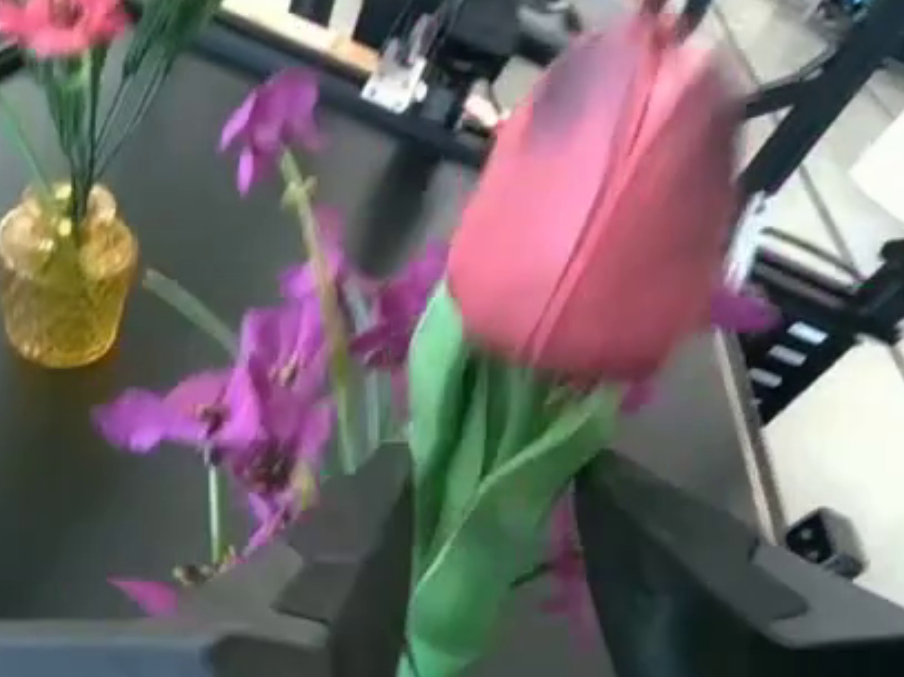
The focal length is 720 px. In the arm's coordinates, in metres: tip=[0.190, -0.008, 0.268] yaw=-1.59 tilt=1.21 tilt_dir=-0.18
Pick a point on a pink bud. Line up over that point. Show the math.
Pink bud: at (607, 196)
Where the gripper would land: (499, 474)
Error right in the picture ≈ -0.008 m, ignoring height (the point only appears right of the landing spot because of the viewpoint)
Error up in the picture ≈ 0.003 m
Picture right, in the arm's axes = (cos(yaw), sin(yaw)) = (cos(-1.59), sin(-1.59)) = (-0.019, -1.000)
Picture up, in the arm's axes = (-sin(yaw), cos(yaw)) = (1.000, -0.019)
Move = error right · picture right + error up · picture up = -0.008 · (-0.019, -1.000) + 0.003 · (1.000, -0.019) = (0.003, 0.008) m
Goal = tip + move = (0.190, -0.008) + (0.003, 0.008) = (0.193, 0.000) m
Distance to move = √(0.003² + 0.008²) = 0.009 m
Lined up before moving (within 0.02 m)? 0.009 < 0.02, so yes
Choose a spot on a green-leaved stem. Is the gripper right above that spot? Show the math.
Green-leaved stem: at (460, 531)
Where the gripper would land: (499, 474)
Error right in the picture ≈ -0.006 m
Error up in the picture ≈ -0.010 m
Picture right, in the arm's axes = (cos(yaw), sin(yaw)) = (cos(-1.59), sin(-1.59)) = (-0.019, -1.000)
Picture up, in the arm's axes = (-sin(yaw), cos(yaw)) = (1.000, -0.019)
Move = error right · picture right + error up · picture up = -0.006 · (-0.019, -1.000) + (-0.010) · (1.000, -0.019) = (-0.010, 0.006) m
Goal = tip + move = (0.190, -0.008) + (-0.010, 0.006) = (0.180, -0.002) m
Distance to move = √((-0.010)² + 0.006²) = 0.012 m
Lined up (within 0.02 m)? 0.012 < 0.02, so yes
